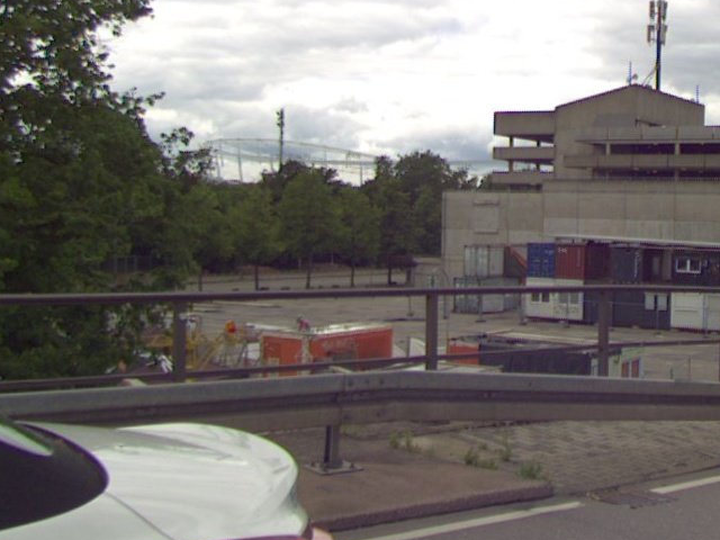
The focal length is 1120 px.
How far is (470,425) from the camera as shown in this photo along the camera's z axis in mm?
8532

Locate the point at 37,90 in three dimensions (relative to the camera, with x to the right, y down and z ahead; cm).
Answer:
(-524, -286, 1908)

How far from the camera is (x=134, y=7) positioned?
59.7 feet

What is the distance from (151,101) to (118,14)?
78.4 inches

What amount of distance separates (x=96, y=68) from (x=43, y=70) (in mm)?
2576

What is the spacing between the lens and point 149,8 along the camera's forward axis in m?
18.2

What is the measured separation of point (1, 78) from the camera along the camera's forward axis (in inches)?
804

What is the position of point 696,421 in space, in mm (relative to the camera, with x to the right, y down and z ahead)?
(2864, 1231, 9241)

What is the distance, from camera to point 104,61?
18.4 m

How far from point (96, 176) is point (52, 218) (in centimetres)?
132

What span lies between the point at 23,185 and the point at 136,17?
3807 millimetres

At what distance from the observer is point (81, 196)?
17415mm

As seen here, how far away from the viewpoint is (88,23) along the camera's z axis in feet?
60.4

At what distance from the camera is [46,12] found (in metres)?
19.4

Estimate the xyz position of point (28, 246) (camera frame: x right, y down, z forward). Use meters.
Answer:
(-5.35, -0.38, 19.05)

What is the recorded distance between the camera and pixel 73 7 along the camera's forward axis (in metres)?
18.3

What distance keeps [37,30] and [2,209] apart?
3.80 meters
